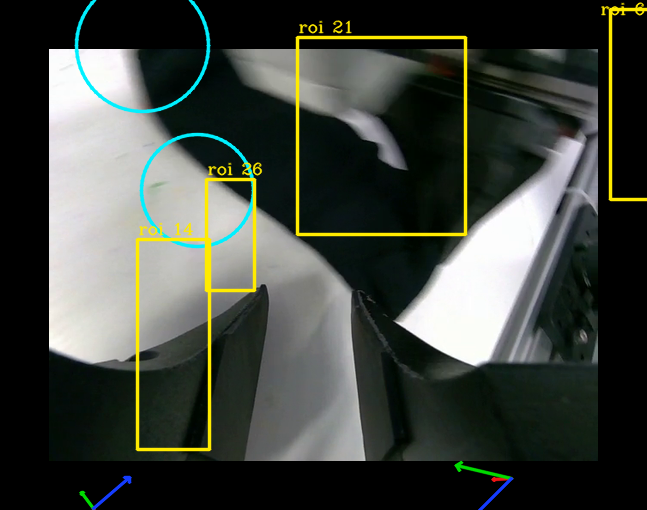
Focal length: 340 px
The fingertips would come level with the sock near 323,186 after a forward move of 7 cm.
